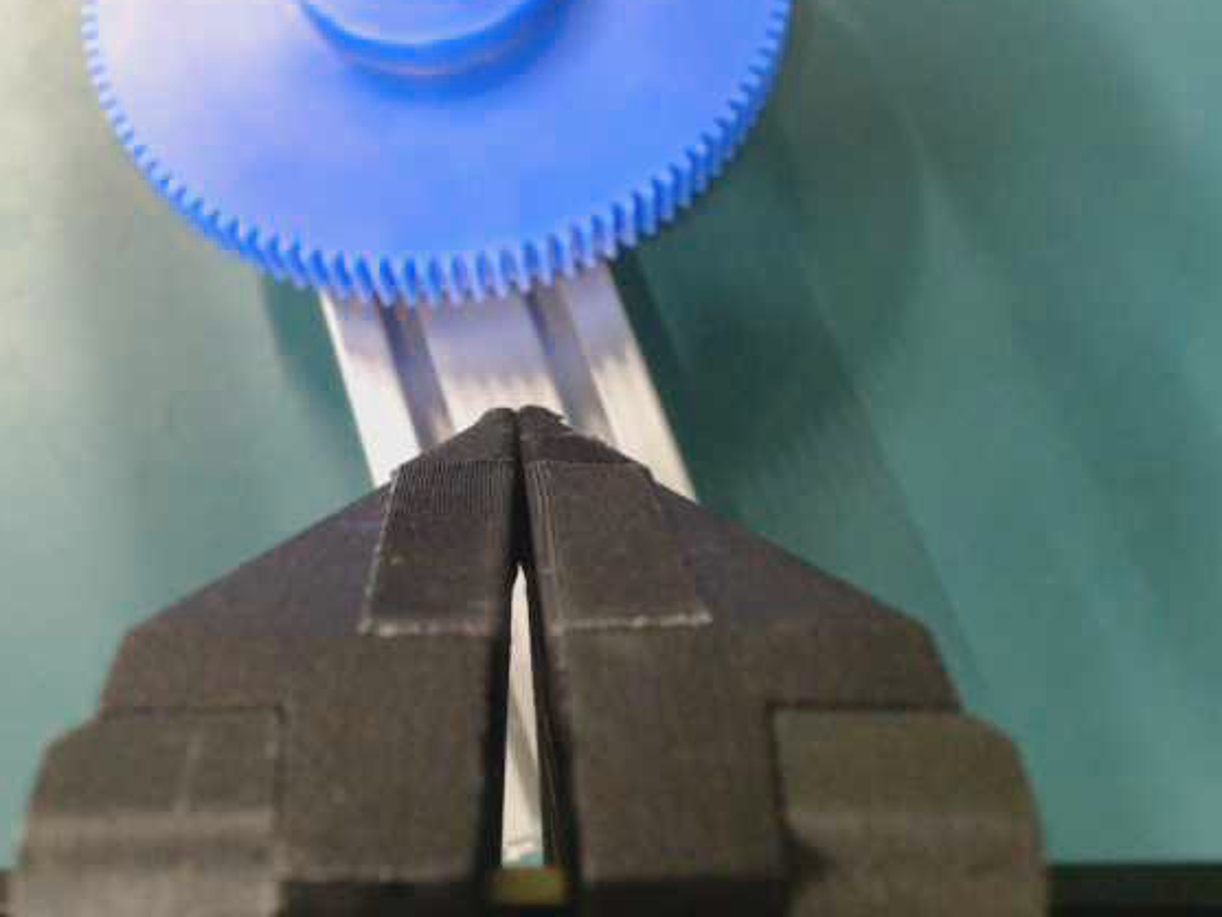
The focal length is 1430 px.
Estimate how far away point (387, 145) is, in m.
0.282
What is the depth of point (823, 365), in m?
0.310
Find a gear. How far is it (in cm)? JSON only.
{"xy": [455, 108], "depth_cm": 28.4}
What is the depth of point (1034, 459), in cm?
29.6
